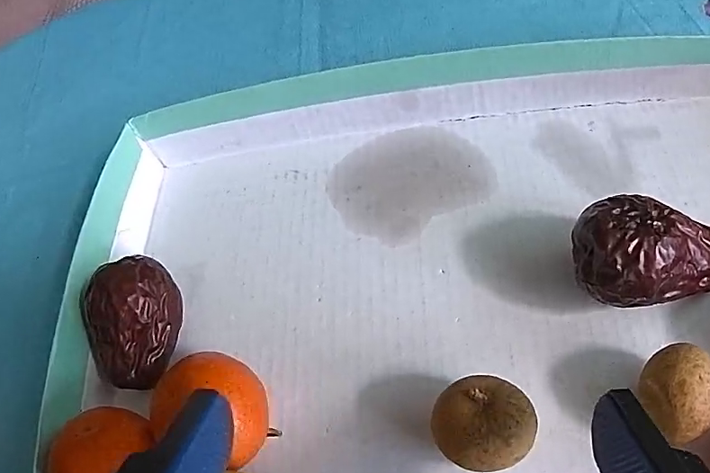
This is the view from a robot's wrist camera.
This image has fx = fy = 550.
In the frame, the white tray at [123, 172] relative to the brown longan is on the left.
The answer for where the brown longan is vertically in the image relative to the white tray at [123, 172] is down.
toward the white tray at [123, 172], the camera-relative depth direction for the brown longan: farther
